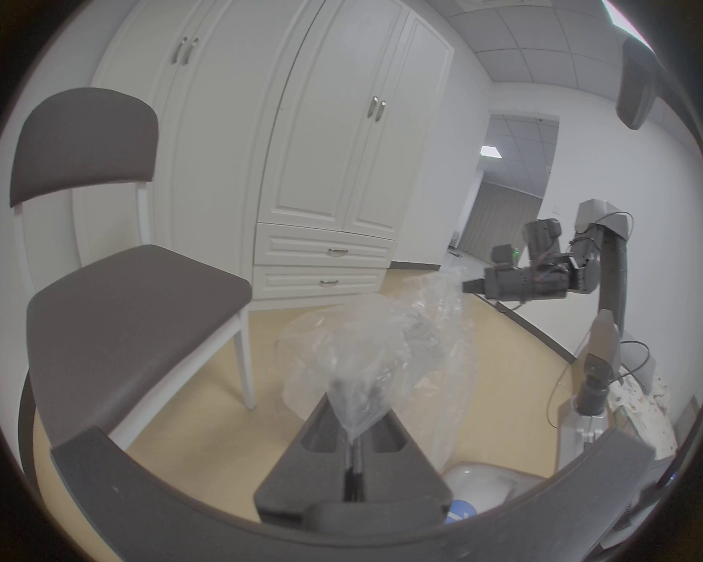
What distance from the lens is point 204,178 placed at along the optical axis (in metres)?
0.504

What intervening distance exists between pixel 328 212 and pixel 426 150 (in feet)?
2.225

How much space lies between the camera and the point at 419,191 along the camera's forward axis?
1.716 metres

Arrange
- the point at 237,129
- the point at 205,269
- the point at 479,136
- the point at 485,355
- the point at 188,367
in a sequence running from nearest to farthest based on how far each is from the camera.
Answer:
1. the point at 188,367
2. the point at 205,269
3. the point at 237,129
4. the point at 485,355
5. the point at 479,136

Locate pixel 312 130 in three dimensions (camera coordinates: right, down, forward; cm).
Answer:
(-14.9, -58.6, 60.2)

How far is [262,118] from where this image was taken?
49.6 cm

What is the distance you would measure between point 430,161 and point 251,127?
5.545 feet

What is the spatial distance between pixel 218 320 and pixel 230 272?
590mm

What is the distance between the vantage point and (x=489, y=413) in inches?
24.93

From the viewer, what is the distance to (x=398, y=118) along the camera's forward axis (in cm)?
72.5

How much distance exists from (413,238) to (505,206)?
17.602 feet

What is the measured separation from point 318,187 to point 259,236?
319 millimetres

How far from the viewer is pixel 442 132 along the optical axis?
146.3 centimetres

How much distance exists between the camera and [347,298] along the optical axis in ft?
3.828

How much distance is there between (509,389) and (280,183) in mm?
1530

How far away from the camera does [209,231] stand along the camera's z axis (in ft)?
1.974

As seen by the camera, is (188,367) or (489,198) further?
(489,198)

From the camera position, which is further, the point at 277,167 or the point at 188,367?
the point at 277,167

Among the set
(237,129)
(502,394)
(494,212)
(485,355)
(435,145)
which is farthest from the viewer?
(494,212)

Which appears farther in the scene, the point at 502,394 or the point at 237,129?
the point at 502,394

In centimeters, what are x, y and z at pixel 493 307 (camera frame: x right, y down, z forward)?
(165.6, 29.3, 188.1)

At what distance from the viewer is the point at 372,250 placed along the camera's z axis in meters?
1.059

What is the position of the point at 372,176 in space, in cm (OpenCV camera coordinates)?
(10.4, -51.0, 83.6)
